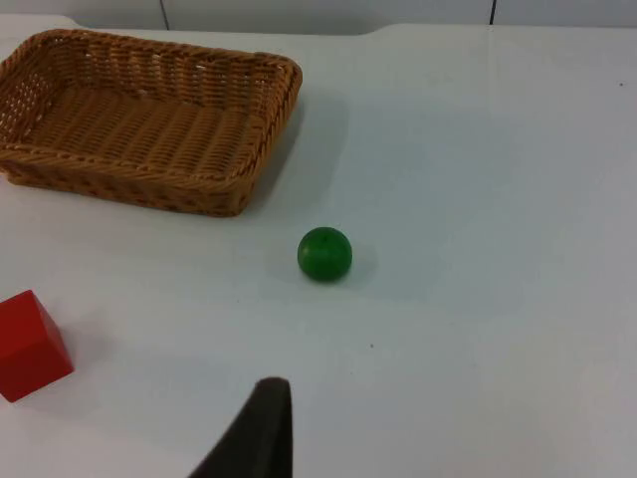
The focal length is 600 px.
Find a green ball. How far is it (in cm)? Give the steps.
Location: (323, 254)
Edge pixels: (324, 227), (324, 281)
Apparent size = 281 − 227 = 54 px
True size ≈ 4.2 cm
Depth = focal length × true size ÷ apparent size = 600 × 4.2 ÷ 54 = 46.7 cm
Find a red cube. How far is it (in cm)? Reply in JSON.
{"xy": [34, 358], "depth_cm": 40.3}
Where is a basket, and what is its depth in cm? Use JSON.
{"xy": [129, 119], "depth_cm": 61.3}
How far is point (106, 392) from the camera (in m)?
0.429
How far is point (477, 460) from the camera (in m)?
0.381
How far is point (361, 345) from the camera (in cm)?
44.0
